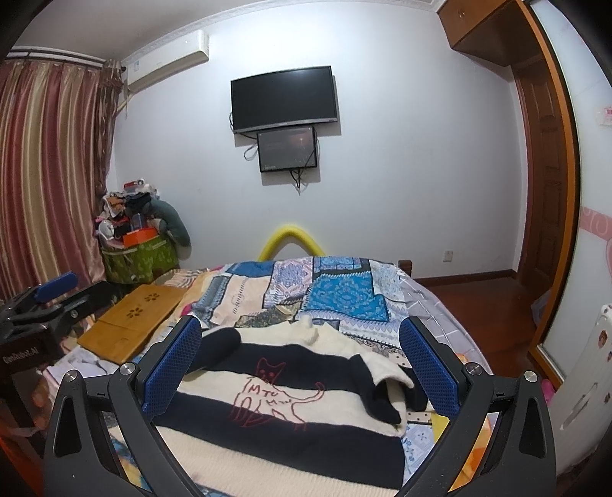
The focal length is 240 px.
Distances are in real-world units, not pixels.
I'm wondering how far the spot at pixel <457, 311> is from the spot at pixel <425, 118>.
141 cm.
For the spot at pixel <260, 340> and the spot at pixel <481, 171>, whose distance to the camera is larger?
The spot at pixel <481, 171>.
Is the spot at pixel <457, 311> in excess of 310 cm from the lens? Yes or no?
No.
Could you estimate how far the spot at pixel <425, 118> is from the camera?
134 cm.
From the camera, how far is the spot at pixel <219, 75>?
138 cm.
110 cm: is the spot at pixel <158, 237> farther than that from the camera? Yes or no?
Yes.
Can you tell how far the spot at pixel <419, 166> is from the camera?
147 cm.
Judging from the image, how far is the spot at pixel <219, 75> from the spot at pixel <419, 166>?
167 cm.
